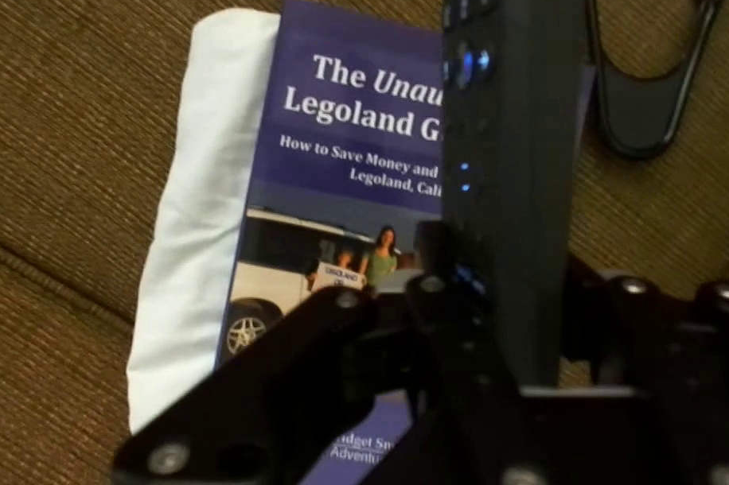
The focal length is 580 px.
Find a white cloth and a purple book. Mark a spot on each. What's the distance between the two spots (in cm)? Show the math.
White cloth: pixel (189, 261), depth ~ 27.6 cm
Purple book: pixel (345, 189), depth ~ 27.6 cm
Difference in the image plane ~ 8.1 cm
Depth difference = 27.6 - 27.6 = 0.0 cm
Straight-line distance = sqrt(difference in the image plane**2 + depth difference**2) = sqrt(8.1**2 + 0.0**2) = 8.1 cm
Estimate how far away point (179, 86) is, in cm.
29.7
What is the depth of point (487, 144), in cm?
12.9
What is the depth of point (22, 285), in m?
0.30
